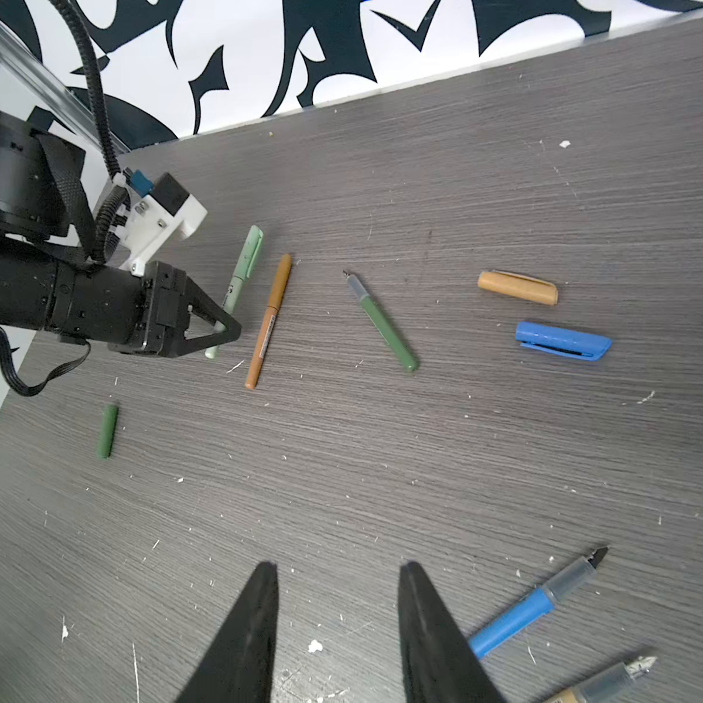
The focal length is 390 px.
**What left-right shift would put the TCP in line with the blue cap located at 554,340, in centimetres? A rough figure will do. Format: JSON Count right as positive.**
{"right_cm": 15}

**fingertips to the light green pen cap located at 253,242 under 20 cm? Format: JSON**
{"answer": false}

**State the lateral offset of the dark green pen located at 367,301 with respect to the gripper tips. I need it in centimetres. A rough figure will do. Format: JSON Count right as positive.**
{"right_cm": 3}

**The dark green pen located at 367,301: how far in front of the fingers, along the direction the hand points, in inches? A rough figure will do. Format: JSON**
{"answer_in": 11}

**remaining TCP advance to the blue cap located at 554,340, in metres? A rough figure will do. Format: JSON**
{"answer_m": 0.19}

